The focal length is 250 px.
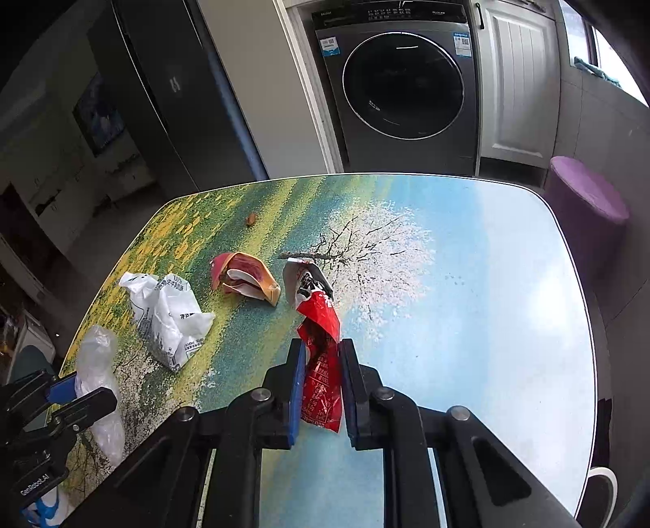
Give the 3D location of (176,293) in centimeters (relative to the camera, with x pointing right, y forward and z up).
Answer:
(-11.4, 17.3, -0.9)

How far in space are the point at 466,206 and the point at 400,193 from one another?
65mm

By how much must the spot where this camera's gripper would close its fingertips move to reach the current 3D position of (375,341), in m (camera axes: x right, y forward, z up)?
(0.032, 0.015, 0.001)

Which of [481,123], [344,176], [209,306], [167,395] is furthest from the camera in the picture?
[481,123]

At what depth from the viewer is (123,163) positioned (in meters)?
1.879

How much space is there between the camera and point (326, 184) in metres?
0.264

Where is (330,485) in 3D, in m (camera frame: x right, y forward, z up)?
(0.005, 0.099, -0.106)

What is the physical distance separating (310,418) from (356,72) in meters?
1.065

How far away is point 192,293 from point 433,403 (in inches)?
7.73

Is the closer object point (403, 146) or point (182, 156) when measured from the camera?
point (403, 146)

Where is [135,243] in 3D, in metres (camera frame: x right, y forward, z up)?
(-0.320, 0.339, 0.068)

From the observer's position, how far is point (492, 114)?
66.9 centimetres

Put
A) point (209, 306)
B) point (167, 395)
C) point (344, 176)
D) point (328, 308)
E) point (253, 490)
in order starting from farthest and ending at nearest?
point (344, 176)
point (209, 306)
point (167, 395)
point (328, 308)
point (253, 490)

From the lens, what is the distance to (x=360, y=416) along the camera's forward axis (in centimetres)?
7.0

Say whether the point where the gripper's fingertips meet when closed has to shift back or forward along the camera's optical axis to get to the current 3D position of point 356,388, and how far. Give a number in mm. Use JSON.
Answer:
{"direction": "back", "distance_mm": 48}

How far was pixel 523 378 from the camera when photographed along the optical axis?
102 mm

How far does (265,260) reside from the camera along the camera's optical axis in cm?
21.2

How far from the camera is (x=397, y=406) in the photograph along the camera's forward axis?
7.0 cm

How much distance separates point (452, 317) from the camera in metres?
0.139

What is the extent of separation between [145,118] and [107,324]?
1522 millimetres

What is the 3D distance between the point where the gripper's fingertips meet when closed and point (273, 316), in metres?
0.059

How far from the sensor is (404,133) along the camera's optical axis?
2.830 ft

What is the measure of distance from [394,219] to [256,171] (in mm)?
1152

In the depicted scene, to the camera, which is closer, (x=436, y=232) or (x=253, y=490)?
(x=253, y=490)

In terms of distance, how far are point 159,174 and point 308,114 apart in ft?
3.993

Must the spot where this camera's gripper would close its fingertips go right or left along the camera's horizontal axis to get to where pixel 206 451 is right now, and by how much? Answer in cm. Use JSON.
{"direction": "left", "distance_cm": 3.8}

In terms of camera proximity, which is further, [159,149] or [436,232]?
[159,149]
